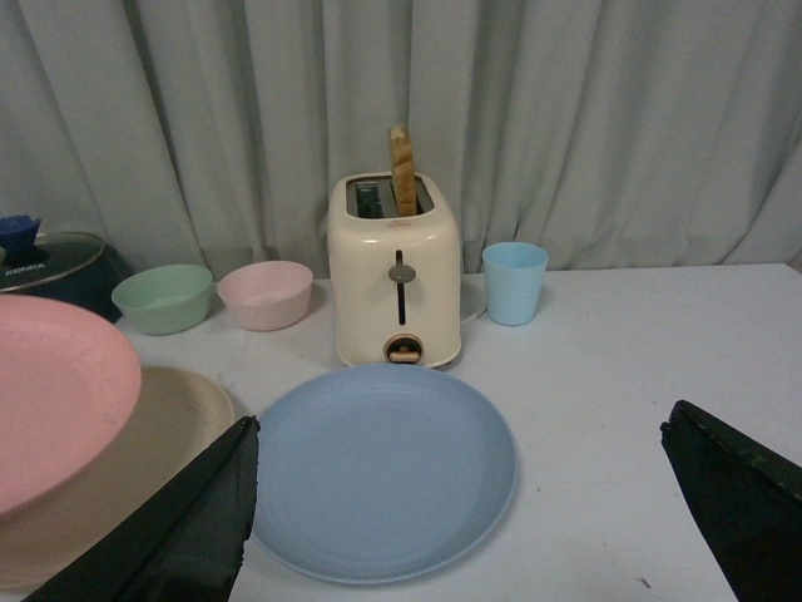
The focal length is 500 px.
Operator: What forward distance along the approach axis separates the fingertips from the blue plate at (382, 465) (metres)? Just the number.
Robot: 0.224
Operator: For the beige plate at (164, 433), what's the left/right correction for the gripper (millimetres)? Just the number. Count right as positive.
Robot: -230
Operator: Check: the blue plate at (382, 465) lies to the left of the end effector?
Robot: yes
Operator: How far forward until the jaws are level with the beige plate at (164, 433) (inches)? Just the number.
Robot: 10.5
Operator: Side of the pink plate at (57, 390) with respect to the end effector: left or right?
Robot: left
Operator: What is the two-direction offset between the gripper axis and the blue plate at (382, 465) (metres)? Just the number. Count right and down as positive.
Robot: -0.025, 0.260
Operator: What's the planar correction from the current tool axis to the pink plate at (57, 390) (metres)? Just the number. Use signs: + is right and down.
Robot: -0.283, 0.185
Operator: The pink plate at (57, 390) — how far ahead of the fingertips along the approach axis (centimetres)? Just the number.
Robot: 23.1
